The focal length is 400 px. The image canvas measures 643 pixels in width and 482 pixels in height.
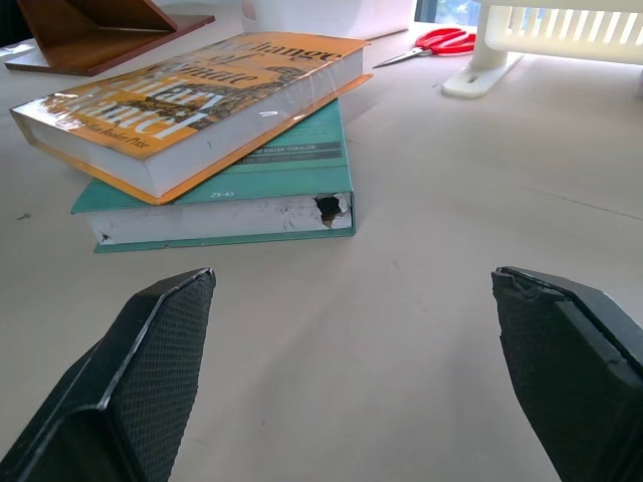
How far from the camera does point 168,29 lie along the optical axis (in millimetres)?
634

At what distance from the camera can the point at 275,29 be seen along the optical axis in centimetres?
44.6

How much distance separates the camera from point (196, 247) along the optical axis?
22.5 cm

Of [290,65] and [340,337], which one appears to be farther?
[290,65]

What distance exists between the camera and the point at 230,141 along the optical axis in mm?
235

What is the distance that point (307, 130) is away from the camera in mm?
277

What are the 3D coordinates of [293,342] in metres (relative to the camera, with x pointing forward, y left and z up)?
(0.161, 0.009, -0.042)

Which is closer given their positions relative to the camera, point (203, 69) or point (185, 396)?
point (185, 396)

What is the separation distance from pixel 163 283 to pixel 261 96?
192 mm

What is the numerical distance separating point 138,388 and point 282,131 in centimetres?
22.8

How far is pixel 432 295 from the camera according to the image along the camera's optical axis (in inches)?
6.87

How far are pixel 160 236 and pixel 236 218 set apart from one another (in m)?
0.048

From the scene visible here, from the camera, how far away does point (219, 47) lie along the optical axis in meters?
0.370

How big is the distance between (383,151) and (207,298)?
0.745ft

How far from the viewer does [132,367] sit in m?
0.061

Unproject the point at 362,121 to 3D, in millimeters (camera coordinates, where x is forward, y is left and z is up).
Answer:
(340, -40, 102)

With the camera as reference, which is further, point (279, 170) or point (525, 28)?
point (525, 28)

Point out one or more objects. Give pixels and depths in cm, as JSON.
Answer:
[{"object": "book", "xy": [191, 100], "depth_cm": 25.4}]
